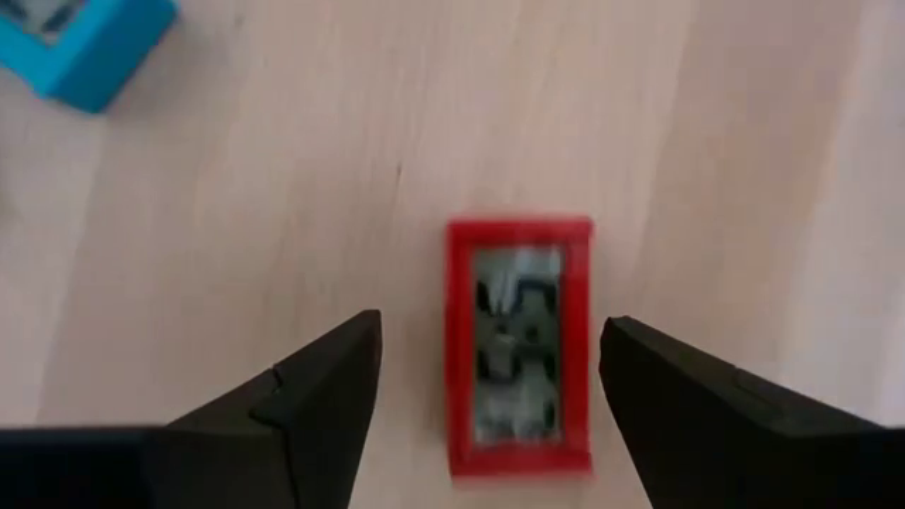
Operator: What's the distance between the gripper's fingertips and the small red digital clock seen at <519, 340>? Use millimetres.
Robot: 6 mm in a straight line.
